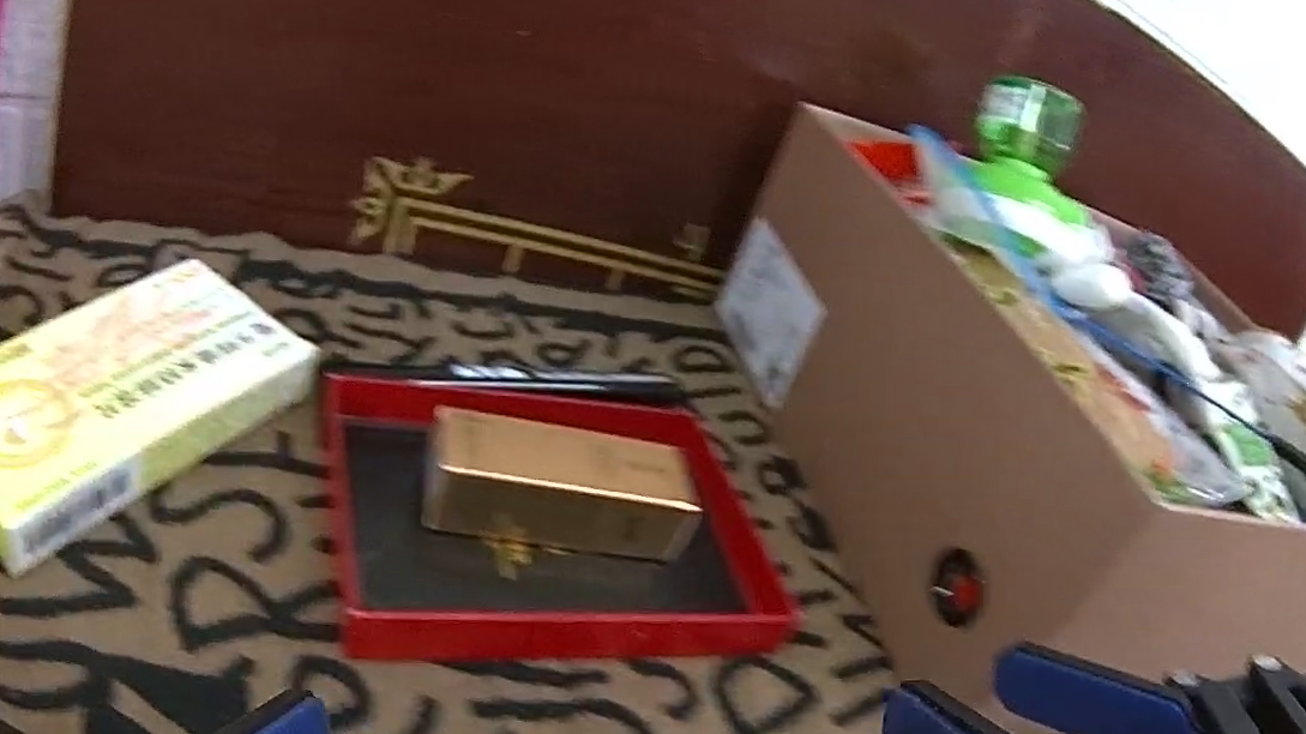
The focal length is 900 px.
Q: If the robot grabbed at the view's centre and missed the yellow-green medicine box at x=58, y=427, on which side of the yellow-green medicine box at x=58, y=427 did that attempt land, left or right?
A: right
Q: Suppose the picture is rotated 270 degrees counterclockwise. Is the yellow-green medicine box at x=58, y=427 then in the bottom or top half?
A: top
